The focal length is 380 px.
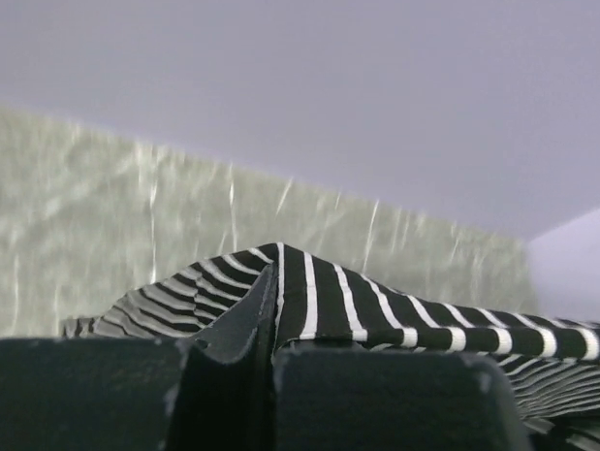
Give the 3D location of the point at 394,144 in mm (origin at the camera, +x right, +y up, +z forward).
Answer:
(125, 108, 504)

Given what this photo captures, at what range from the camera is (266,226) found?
0.51 meters

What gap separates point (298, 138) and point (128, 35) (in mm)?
220

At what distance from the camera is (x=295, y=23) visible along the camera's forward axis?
359 millimetres

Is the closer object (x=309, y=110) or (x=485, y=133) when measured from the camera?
(x=309, y=110)

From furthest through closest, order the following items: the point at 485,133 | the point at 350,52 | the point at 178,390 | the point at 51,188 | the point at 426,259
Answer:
the point at 426,259, the point at 485,133, the point at 51,188, the point at 350,52, the point at 178,390

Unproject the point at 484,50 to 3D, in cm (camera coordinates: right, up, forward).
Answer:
(18.5, 17.5, 38.0)

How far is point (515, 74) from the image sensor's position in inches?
15.91

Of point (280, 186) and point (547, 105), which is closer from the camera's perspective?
point (547, 105)

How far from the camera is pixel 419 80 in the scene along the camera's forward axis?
414 millimetres

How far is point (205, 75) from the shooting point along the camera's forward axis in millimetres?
410

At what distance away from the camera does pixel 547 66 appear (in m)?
0.40

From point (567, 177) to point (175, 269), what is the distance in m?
0.57

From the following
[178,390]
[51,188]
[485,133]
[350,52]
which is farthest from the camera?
[485,133]

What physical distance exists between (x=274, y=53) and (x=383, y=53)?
11.0 centimetres

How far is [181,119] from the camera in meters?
0.47

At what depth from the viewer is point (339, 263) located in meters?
0.54

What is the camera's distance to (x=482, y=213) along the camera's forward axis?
0.66 meters

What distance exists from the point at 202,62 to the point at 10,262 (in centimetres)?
28.0

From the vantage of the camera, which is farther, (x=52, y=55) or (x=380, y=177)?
(x=380, y=177)

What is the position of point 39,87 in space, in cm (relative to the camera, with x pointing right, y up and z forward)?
(-29.4, 15.5, 42.5)

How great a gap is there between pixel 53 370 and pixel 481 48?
0.44 meters

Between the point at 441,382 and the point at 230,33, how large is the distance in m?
0.40
